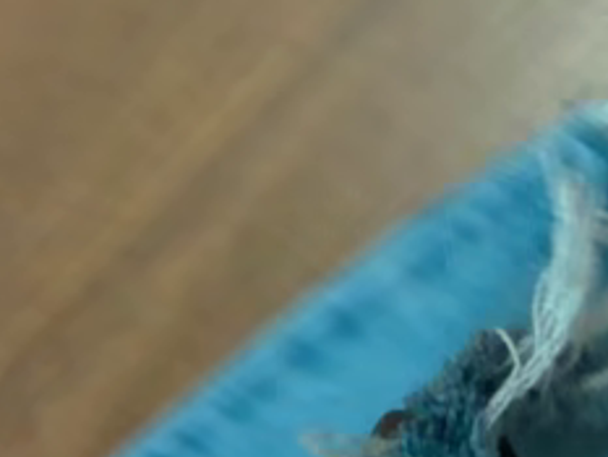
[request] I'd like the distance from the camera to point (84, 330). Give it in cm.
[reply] About 26.6 centimeters.
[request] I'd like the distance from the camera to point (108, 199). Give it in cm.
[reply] About 25.5 centimeters.
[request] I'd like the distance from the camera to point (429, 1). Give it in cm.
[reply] About 19.7 centimeters.
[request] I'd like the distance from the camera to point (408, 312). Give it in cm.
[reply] About 21.0 centimeters.
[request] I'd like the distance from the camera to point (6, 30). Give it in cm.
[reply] About 26.8 centimeters.
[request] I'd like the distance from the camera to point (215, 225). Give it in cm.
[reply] About 23.6 centimeters.
